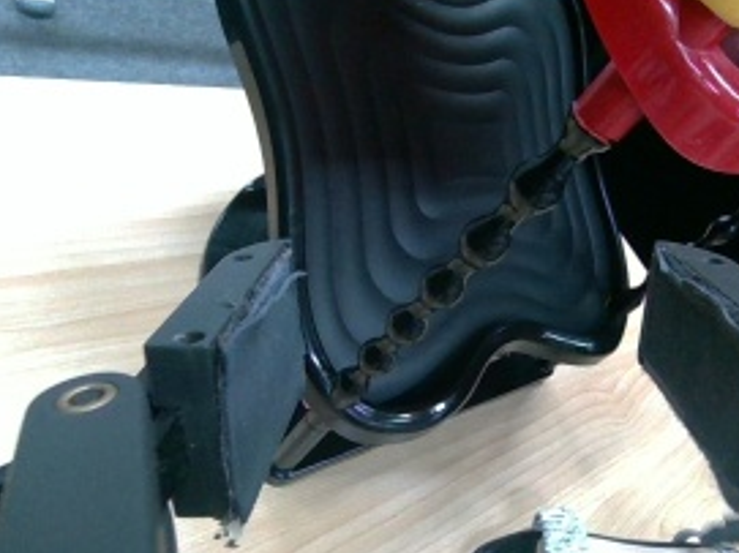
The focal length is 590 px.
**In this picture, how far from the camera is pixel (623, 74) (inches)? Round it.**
Close to 5 inches.

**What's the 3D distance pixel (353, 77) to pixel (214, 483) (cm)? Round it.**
I get 28 centimeters.

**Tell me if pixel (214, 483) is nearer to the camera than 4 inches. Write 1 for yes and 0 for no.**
1

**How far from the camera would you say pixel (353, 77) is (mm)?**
322 millimeters.

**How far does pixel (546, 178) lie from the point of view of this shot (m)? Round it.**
It's about 0.17 meters away.

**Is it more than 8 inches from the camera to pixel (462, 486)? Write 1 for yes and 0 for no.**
1

